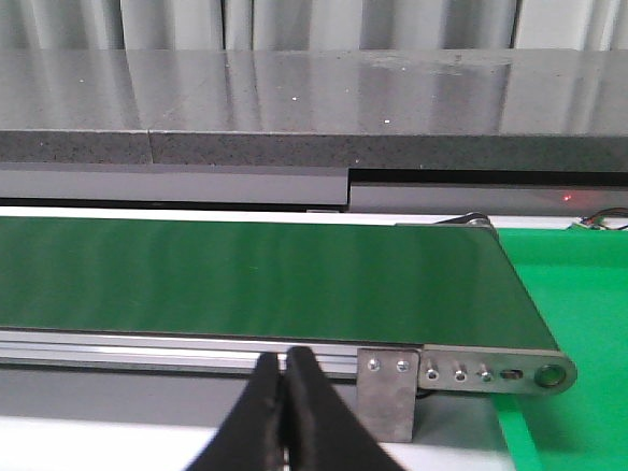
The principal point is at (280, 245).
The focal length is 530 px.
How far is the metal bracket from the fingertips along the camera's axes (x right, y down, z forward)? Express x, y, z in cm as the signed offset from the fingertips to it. (5.7, 3.9, 18.1)
